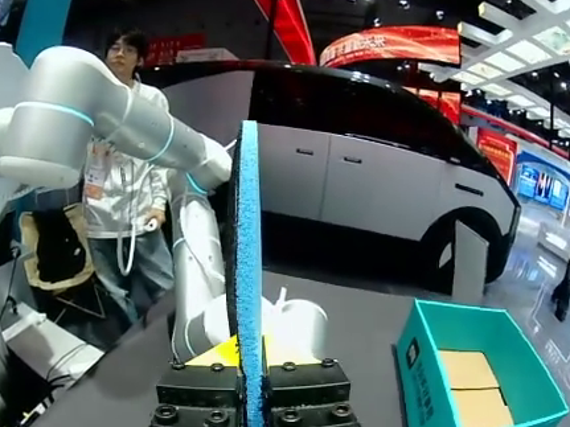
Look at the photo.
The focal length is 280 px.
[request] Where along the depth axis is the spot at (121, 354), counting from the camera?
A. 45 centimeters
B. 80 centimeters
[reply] A
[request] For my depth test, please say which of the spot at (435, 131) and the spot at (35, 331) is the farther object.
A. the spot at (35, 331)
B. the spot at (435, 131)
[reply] B
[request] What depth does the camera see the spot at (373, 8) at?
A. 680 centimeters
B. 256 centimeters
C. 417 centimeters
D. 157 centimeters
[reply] C
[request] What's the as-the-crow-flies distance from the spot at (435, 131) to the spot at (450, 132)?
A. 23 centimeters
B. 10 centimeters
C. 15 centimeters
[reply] C
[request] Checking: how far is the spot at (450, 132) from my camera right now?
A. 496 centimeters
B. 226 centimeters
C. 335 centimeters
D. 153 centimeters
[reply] B
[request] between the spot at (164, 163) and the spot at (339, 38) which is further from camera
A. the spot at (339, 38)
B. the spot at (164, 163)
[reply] A
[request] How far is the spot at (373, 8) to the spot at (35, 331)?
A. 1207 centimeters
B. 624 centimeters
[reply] B
